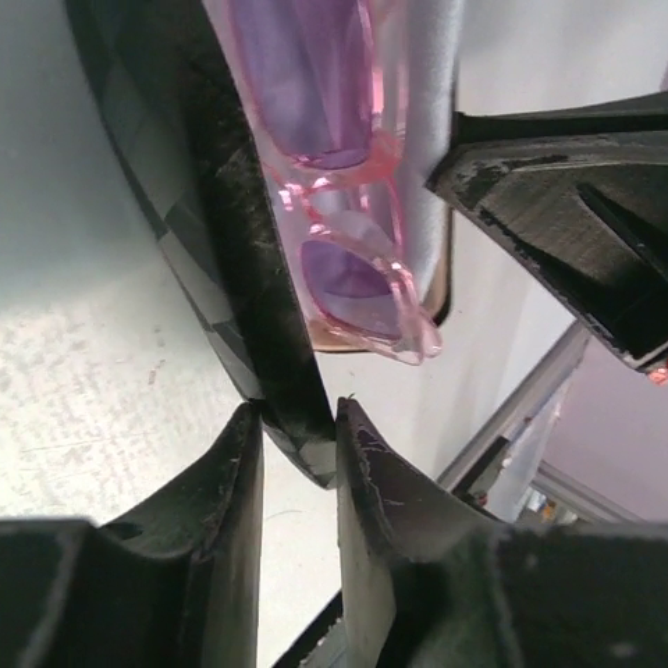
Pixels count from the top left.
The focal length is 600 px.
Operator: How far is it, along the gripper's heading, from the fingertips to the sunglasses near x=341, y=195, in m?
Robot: I'd say 0.042 m.
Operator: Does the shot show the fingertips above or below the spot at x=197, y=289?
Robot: In the shot, the fingertips are below the spot at x=197, y=289.
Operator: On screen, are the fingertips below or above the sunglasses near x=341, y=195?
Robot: The fingertips appear below the sunglasses near x=341, y=195 in the image.
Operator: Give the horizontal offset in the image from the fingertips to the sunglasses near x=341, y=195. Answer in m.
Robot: 0.010 m right, more or less.
